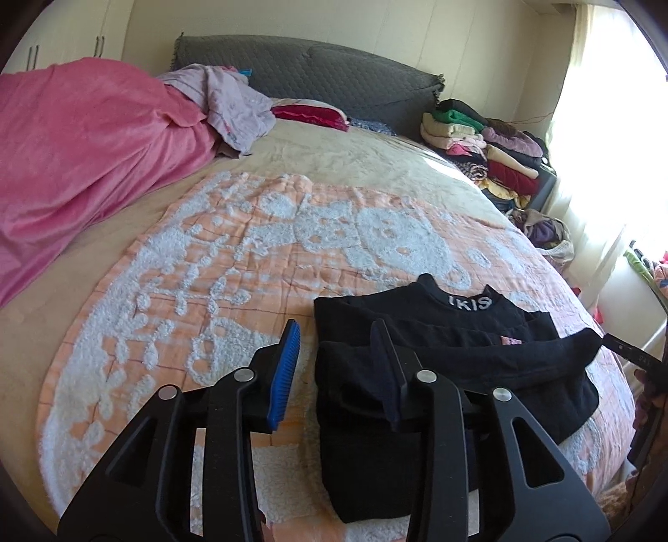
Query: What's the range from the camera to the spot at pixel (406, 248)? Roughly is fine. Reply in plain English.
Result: Roughly 419 mm.
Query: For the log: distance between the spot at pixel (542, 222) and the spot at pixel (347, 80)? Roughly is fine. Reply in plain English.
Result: I'd say 1652 mm.
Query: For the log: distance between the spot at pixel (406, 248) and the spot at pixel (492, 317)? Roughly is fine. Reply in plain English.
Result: It comes to 181 mm.
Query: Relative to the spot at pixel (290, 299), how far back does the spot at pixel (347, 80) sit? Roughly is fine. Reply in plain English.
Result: 1246 mm, approximately.
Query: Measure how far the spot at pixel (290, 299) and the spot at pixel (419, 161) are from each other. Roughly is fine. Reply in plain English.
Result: Straight line: 1063 mm.
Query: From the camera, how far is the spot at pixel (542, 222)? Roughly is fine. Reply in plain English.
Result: It's 1226 mm away.
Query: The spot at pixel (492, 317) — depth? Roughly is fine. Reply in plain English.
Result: I'd say 310 mm.
